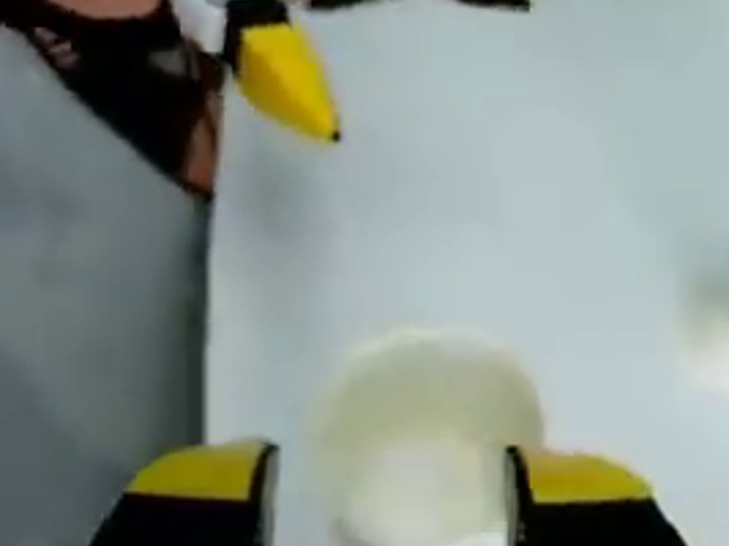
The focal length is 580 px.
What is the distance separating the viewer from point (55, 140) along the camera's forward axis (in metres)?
0.261

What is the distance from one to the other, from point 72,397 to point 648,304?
0.959 feet

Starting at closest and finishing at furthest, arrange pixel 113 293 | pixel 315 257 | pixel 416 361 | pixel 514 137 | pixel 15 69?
pixel 416 361
pixel 15 69
pixel 113 293
pixel 315 257
pixel 514 137

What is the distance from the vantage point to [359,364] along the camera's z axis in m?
0.178

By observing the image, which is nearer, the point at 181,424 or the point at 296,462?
the point at 296,462

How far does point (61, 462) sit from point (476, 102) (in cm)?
33.9

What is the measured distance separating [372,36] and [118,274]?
0.932ft

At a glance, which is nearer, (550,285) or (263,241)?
(550,285)

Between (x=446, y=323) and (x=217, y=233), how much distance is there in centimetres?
14.5

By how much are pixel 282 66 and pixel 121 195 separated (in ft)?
0.546

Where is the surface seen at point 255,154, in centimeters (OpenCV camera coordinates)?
(-7.3, -7.8, 37.4)

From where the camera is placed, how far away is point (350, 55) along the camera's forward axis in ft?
1.416

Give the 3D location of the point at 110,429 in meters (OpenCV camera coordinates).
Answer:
(-0.123, 0.080, 0.258)

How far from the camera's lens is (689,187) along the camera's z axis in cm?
32.7

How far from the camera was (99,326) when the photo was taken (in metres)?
0.270

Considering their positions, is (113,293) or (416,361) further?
(113,293)

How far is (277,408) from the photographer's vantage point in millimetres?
273

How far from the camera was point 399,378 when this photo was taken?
183 millimetres

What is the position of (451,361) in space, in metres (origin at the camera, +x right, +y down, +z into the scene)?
(0.028, 0.029, 0.183)

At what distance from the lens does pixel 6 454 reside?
20.2cm

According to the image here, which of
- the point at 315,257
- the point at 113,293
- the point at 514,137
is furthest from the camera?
the point at 514,137

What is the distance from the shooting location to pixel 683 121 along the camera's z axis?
0.361 m

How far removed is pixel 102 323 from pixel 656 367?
0.913 feet
